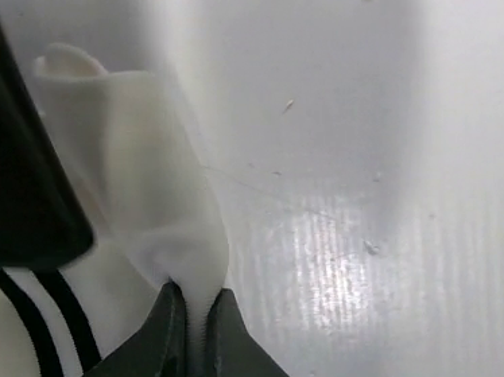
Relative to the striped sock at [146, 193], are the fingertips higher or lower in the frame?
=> The fingertips are lower in the frame.
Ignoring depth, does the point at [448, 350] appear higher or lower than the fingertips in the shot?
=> In the shot, the point at [448, 350] appears lower than the fingertips.
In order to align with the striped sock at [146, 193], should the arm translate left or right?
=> Left, judging by the image.
